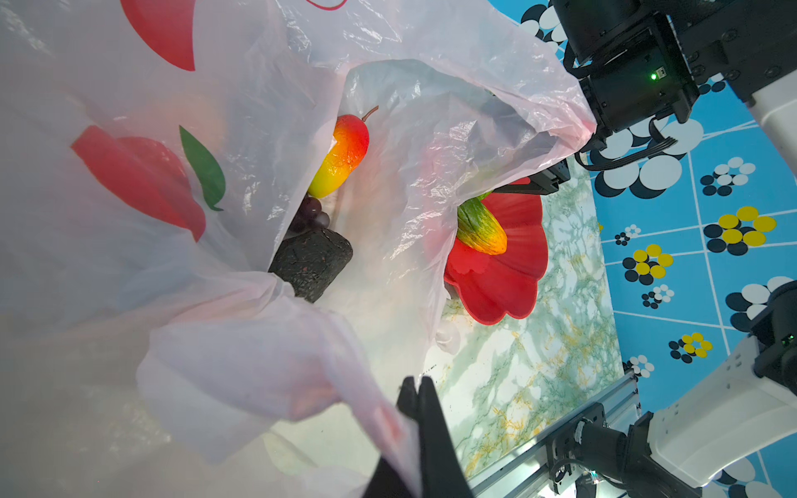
Aiming the tool tip at the red-yellow mango at pixel (341, 155) without moving forward requires 6 cm to the left and 3 cm up.
To grasp the green-orange oblong fruit at pixel (480, 226), the jaws have to slide right.
The camera's distance to the green-orange oblong fruit at pixel (480, 226) comes out to 35 cm.
With respect to the gripper tips, the lateral displacement of the dark avocado at pixel (312, 262) is 7 cm to the left.
The remaining forward travel before the fingers are even with the dark avocado at pixel (312, 262) is 12 cm.
The axial distance from the jaws to the red-yellow mango at pixel (341, 155) is 19 cm.
